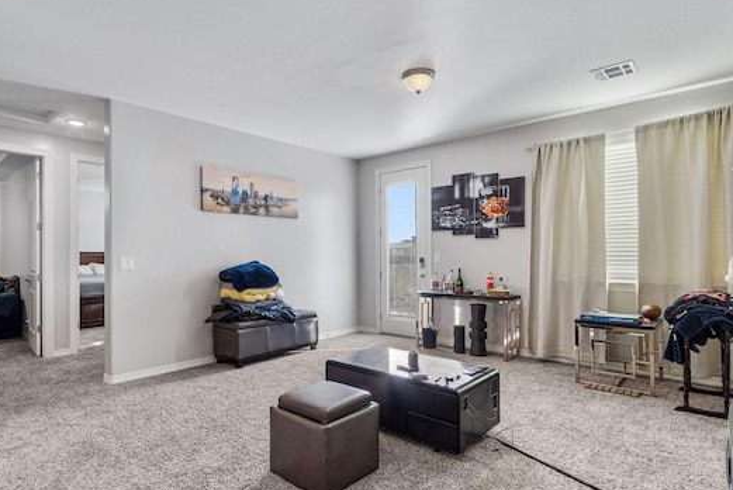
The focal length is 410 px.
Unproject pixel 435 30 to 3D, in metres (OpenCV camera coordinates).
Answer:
(0.46, -1.45, 2.85)

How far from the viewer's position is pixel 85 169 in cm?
719

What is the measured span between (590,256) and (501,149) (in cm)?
166

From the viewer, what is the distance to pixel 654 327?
3.65 meters

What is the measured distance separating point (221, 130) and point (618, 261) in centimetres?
463

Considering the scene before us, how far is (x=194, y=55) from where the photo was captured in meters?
3.13

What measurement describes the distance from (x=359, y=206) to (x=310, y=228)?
1.10 meters

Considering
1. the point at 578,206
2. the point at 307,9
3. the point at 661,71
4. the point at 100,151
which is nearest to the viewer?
the point at 307,9

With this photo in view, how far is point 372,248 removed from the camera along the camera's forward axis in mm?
6532

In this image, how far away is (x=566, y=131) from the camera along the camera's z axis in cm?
472

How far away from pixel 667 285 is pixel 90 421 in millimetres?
5082

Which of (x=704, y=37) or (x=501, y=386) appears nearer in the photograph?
(x=704, y=37)

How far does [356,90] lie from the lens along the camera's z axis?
12.8 feet

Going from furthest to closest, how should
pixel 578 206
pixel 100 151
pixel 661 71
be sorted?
pixel 100 151 > pixel 578 206 > pixel 661 71

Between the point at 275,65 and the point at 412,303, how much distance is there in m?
3.88

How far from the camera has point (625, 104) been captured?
434cm

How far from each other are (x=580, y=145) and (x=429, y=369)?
3.18 metres

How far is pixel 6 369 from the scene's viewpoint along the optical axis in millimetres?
4296

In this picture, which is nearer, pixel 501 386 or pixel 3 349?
pixel 501 386

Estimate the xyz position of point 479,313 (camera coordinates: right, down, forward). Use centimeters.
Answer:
(134, 82, 499)

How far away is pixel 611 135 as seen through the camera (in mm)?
4410

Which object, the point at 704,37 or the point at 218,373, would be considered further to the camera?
the point at 218,373

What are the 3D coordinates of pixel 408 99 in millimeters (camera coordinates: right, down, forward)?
(408, -1424, 4117)
